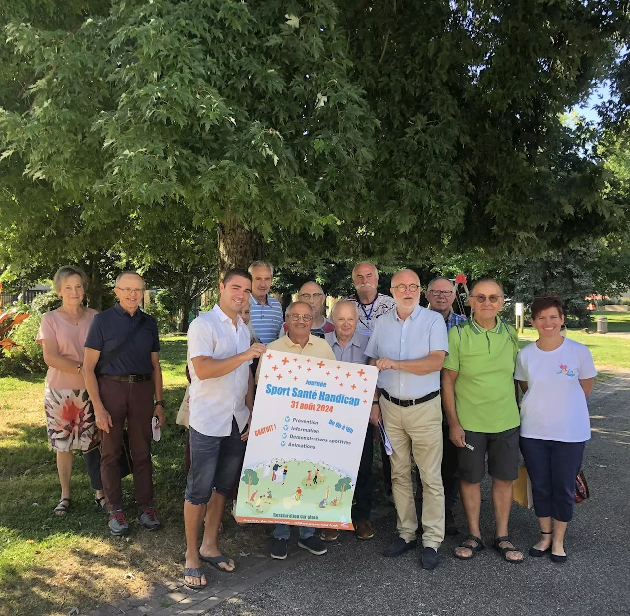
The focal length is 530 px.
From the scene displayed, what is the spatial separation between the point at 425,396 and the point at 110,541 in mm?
2673

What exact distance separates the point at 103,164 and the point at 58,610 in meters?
3.10

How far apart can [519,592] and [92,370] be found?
3.41 meters

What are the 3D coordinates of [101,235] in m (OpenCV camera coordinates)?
(-3.41, -1.16, 8.48)

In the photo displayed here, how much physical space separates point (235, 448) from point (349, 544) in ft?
4.29

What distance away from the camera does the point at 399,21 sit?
19.7 feet

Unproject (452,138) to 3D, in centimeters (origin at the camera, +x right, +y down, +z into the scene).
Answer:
(147, -182, 568)

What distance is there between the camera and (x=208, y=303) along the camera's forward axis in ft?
93.8

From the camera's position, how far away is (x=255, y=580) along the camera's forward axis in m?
3.64

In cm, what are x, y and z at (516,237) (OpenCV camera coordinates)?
(241, -84, 635)

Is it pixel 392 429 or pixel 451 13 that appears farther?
pixel 451 13

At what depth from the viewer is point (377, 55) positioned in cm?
600

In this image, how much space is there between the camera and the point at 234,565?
381 cm

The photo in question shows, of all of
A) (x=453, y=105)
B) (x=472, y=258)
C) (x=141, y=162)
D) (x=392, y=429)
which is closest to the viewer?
(x=141, y=162)

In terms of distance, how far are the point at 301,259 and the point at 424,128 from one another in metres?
4.50

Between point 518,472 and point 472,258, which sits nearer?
point 518,472

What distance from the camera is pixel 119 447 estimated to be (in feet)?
14.0

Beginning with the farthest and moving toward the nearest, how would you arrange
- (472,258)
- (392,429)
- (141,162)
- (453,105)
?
(472,258) → (453,105) → (392,429) → (141,162)

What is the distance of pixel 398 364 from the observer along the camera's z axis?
3.79 meters

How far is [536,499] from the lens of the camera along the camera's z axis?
407 cm

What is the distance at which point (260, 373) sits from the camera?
3.63 metres

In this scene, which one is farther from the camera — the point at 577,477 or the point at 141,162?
the point at 577,477

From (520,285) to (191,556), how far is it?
32.3 meters
